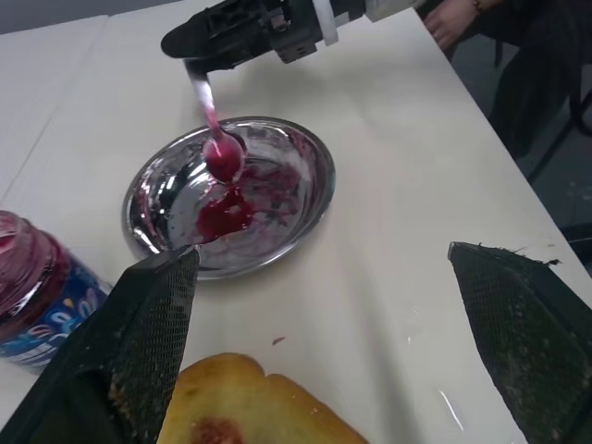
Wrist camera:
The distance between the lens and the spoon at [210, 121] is 26.6cm.
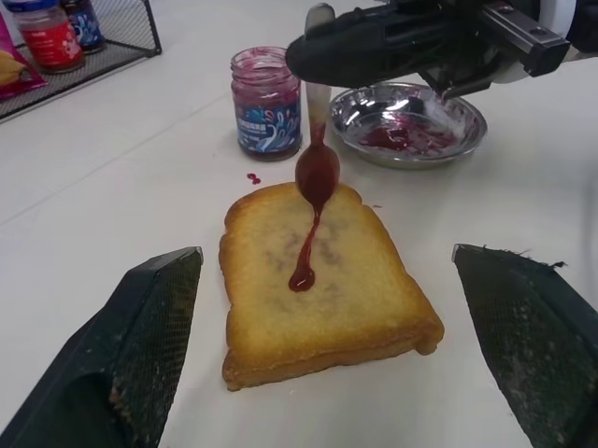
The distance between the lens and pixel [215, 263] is 24.6cm.
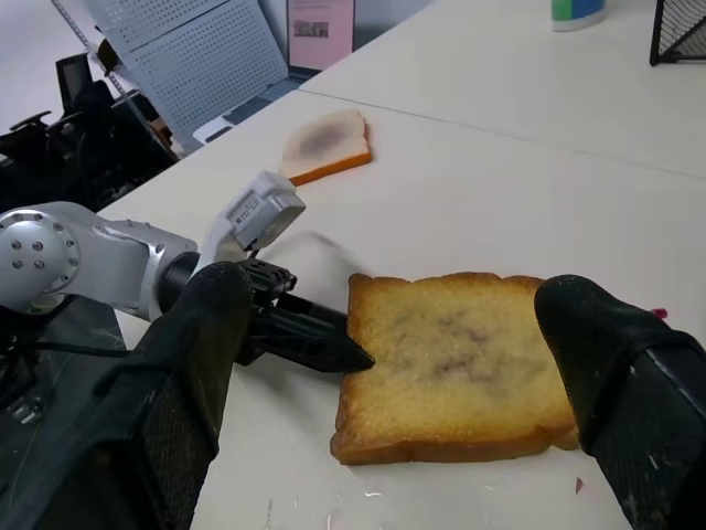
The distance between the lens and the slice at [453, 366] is 23.5cm.
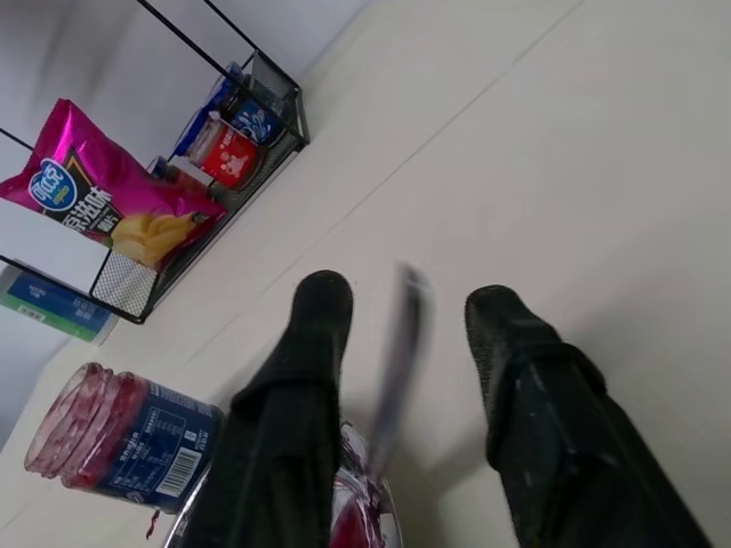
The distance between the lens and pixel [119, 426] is 21.0cm.
